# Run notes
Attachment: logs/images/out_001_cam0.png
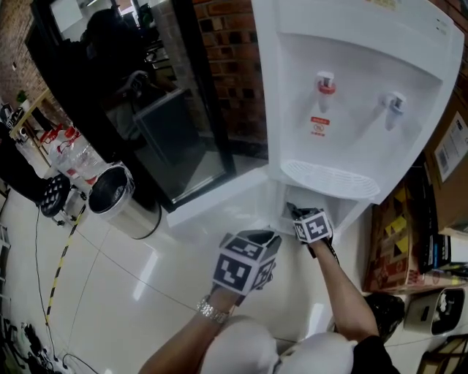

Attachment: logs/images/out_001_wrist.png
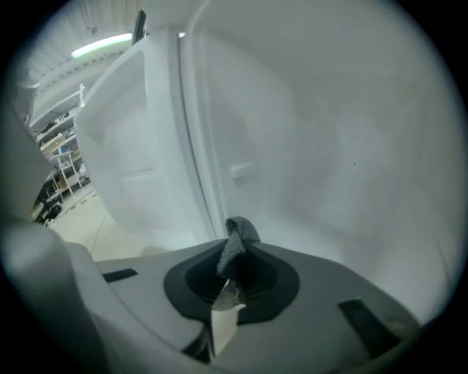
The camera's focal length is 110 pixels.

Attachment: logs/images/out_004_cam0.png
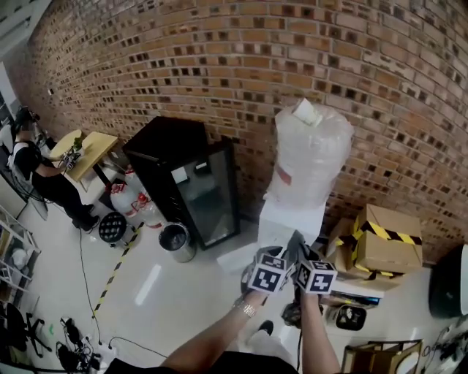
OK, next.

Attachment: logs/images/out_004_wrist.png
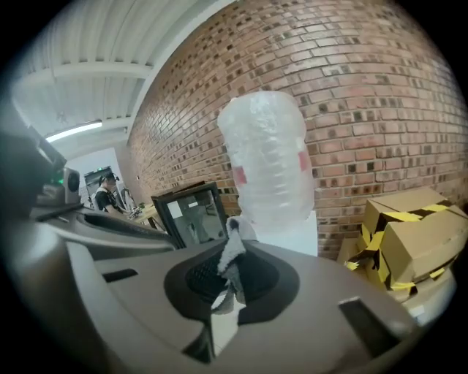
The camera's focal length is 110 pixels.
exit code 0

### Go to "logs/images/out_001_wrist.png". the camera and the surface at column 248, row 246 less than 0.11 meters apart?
yes

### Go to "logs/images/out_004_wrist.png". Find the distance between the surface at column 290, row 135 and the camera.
Estimated at 0.31 meters.

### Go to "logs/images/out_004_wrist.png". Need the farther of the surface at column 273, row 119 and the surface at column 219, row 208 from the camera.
The surface at column 219, row 208.

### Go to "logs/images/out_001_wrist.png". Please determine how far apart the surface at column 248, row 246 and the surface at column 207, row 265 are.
It comes to 0.04 meters.

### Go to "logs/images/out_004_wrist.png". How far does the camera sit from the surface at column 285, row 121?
0.29 meters from the camera.

